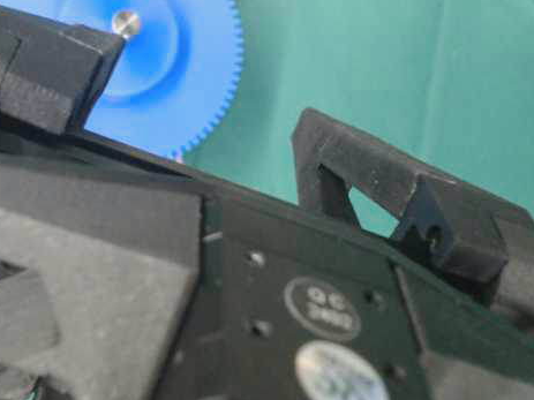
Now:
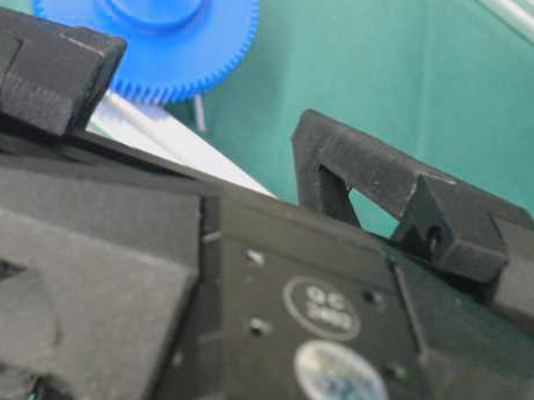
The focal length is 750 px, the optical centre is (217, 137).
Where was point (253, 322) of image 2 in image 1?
moved
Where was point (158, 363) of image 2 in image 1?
moved
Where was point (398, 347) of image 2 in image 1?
on the gripper
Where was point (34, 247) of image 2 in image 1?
moved
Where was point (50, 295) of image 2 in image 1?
moved
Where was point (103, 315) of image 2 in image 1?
moved
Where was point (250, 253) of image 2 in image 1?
moved
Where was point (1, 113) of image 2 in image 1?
on the gripper
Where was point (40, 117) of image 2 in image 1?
moved
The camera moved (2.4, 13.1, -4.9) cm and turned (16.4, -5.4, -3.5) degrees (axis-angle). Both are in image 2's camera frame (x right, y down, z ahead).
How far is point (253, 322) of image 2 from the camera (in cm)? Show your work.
In image 1: it moved, so can't triangulate
Depth ≈ 8.4 cm
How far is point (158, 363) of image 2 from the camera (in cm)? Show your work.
In image 1: it moved, so can't triangulate
Depth ≈ 8.8 cm
